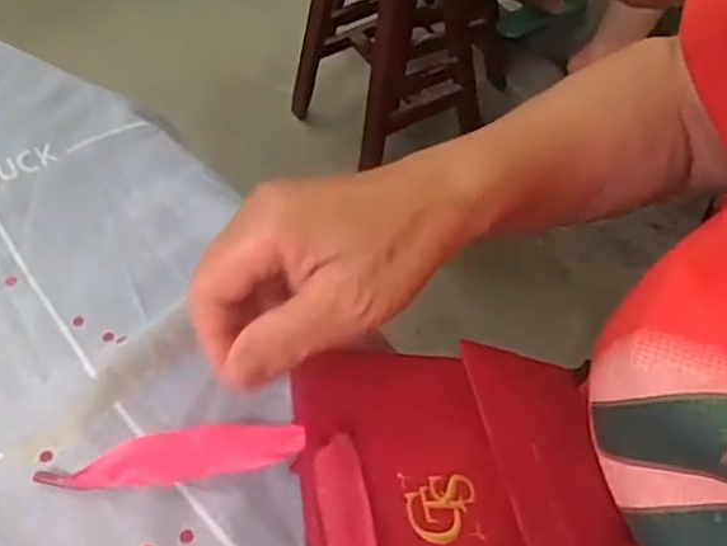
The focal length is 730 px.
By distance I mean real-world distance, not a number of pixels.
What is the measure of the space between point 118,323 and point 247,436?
9.2 centimetres

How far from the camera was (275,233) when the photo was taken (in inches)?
10.76

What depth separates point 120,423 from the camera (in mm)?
313

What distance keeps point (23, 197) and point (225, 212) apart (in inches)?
4.57

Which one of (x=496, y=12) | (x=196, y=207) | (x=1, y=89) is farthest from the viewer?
(x=496, y=12)

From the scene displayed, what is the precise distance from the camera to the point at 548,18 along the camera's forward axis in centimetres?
167.2

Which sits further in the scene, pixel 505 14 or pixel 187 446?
pixel 505 14

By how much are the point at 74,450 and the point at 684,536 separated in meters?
0.237

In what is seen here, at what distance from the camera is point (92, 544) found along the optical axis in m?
0.285

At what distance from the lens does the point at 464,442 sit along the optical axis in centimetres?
30.3

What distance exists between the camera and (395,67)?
1.424 m

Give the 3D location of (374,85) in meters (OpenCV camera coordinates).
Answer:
(0.021, -0.380, 1.441)

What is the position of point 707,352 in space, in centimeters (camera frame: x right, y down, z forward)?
(12.3, 2.8, 27.2)

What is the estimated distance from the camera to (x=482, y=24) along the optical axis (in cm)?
164.1

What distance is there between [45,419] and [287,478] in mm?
109

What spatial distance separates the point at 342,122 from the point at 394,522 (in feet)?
5.316

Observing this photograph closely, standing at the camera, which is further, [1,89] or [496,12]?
[496,12]

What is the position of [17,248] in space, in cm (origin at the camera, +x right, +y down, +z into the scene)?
(-18.0, -1.3, 36.8)

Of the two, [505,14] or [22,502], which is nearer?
[22,502]

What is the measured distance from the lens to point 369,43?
5.511 feet

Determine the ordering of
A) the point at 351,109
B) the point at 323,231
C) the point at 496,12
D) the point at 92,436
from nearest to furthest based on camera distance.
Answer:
the point at 323,231 → the point at 92,436 → the point at 496,12 → the point at 351,109

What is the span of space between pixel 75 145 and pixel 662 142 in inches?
12.72

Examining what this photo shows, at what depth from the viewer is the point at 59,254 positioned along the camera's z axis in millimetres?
366
